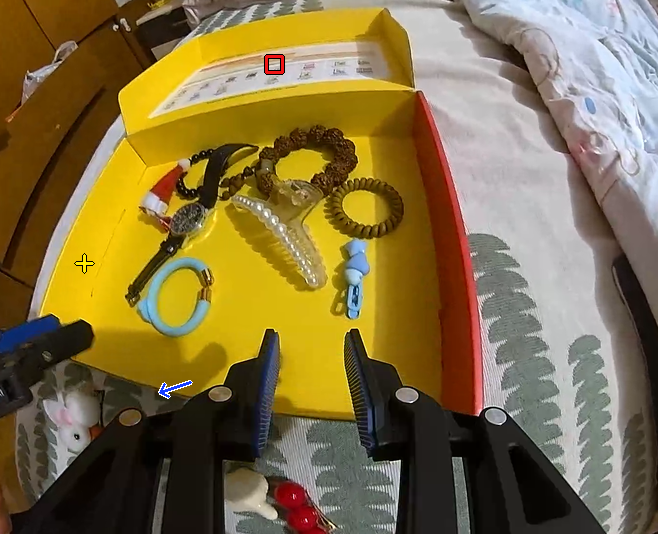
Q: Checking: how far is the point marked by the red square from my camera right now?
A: 12.3in
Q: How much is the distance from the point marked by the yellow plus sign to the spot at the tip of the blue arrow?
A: 6.1in
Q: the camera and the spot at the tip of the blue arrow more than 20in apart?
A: no
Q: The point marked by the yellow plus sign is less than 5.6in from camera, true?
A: no
